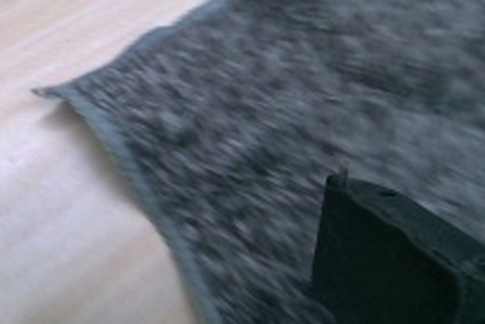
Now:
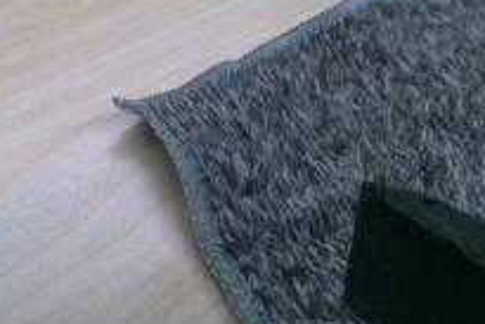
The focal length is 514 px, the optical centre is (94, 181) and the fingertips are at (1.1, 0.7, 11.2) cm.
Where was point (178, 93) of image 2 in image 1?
[106, 67]
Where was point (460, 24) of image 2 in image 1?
out of view
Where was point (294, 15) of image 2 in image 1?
out of view
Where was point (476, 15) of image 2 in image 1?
out of view
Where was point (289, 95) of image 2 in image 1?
[221, 52]
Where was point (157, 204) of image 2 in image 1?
[91, 179]
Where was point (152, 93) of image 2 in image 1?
[81, 71]
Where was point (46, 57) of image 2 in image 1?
out of view
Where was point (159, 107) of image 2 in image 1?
[86, 84]
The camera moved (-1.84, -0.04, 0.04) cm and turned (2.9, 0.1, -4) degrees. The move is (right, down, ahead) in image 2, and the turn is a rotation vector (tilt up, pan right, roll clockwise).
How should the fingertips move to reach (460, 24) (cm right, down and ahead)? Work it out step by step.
Same point in image 1: out of view, so can't triangulate
Depth ≈ 16.4 cm
Right of the camera ≈ 11.8 cm
Down from the camera ≈ -5.1 cm
Offset = (right, down, depth) - fingertips = (11.8, -5.1, 16.4) - (1.1, 0.7, 11.2) = (10.7, -5.8, 5.2) cm
Between the fingers? no
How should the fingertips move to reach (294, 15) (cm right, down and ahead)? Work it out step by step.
Same point in image 1: out of view, so can't triangulate
Depth ≈ 16.9 cm
Right of the camera = (x - centre x) × depth / focal length = (294 - 94) × 16.9 / 514 = 6.6 cm
Down from the camera = (y - centre y) × depth / focal length = (15 - 181) × 16.9 / 514 = -5.5 cm
Offset = (right, down, depth) - fingertips = (6.6, -5.5, 16.9) - (1.1, 0.7, 11.2) = (5.5, -6.2, 5.7) cm
Between the fingers? no
